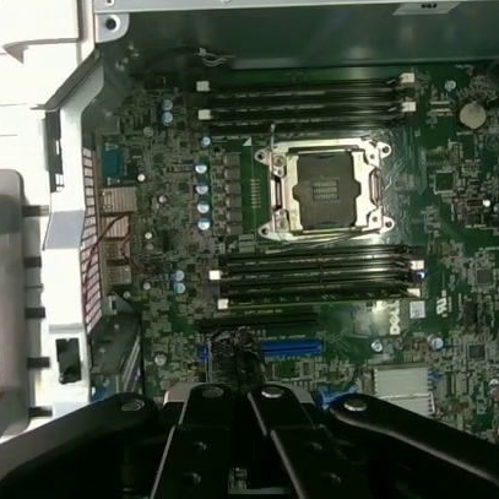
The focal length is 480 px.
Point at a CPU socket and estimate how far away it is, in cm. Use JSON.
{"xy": [325, 180], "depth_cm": 35.8}
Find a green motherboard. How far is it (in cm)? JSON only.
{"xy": [381, 308], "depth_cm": 36.6}
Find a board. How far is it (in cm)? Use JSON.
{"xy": [445, 180], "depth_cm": 36.4}
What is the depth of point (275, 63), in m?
0.347
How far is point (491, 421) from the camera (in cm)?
37.2
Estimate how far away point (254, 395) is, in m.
0.111
